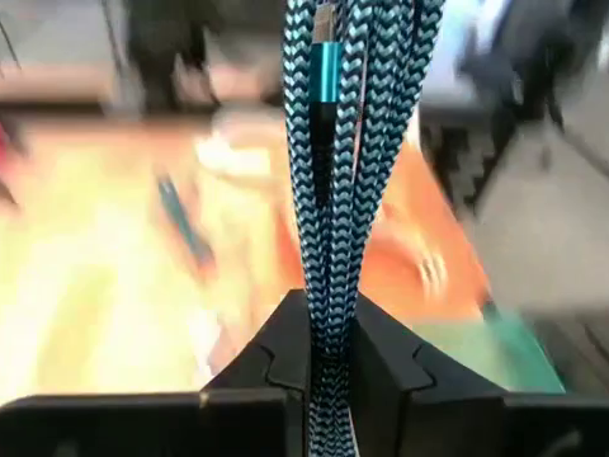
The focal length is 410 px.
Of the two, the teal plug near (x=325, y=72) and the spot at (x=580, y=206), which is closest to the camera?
the teal plug near (x=325, y=72)
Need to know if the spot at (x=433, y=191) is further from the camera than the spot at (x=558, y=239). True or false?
false
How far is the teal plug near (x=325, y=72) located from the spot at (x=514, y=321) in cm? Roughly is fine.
40 centimeters
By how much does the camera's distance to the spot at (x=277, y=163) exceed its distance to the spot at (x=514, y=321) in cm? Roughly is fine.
18 centimeters
